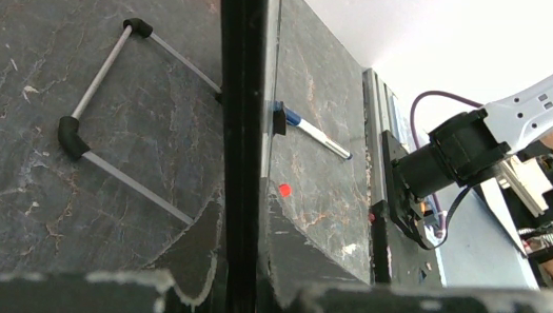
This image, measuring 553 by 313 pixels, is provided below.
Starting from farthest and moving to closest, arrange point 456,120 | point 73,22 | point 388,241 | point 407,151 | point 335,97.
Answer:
point 407,151 > point 335,97 > point 456,120 > point 388,241 > point 73,22

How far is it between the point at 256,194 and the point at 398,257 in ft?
1.55

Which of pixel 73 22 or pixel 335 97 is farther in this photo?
pixel 335 97

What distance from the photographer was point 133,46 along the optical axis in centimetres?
34.2

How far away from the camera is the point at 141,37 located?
355 millimetres

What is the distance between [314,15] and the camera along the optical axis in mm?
777

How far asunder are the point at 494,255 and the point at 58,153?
815 mm

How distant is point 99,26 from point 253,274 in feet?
0.98

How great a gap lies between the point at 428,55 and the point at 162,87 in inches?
25.56

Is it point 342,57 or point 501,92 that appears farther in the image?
point 501,92

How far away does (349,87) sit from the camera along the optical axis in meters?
0.71

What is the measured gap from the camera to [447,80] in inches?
35.08

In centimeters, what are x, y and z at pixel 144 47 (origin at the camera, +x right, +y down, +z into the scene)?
(-10.5, -8.6, 35.3)

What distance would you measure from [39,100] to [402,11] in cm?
70.5

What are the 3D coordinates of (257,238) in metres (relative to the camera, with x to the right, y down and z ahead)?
(-0.004, 0.015, 0.085)

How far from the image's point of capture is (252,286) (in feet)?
0.23

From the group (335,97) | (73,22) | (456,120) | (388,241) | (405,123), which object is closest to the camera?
(73,22)

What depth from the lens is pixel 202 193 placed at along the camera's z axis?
1.068 ft

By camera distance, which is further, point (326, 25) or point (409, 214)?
point (326, 25)

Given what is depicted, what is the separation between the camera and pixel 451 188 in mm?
791

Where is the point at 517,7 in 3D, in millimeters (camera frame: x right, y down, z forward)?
(413, -256, 791)

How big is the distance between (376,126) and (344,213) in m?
0.25

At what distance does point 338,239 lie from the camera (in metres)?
0.45
